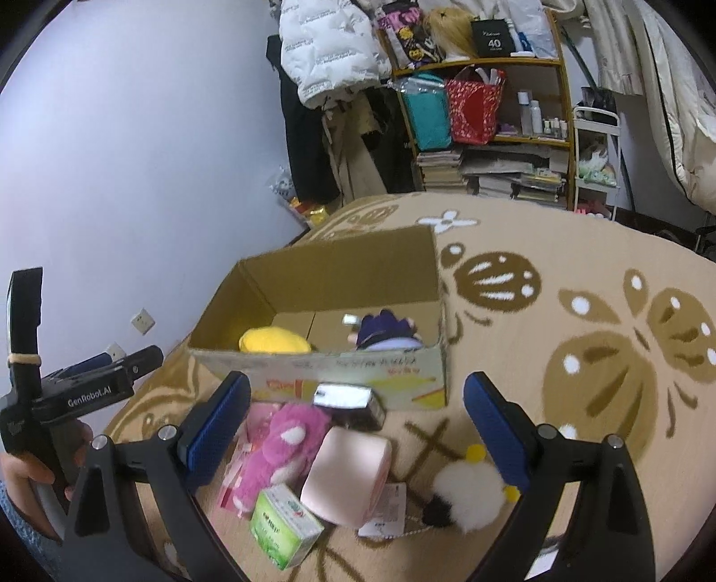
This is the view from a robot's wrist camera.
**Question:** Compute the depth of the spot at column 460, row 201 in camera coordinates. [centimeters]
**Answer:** 52.6 cm

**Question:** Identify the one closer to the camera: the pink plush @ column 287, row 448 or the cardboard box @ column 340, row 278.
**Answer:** The pink plush

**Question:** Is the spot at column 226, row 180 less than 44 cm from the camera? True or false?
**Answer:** False

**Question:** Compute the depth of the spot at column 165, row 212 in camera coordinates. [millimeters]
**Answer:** 913 mm

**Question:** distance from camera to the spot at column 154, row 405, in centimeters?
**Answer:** 35.3 cm

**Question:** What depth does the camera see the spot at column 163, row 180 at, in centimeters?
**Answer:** 86.1 cm

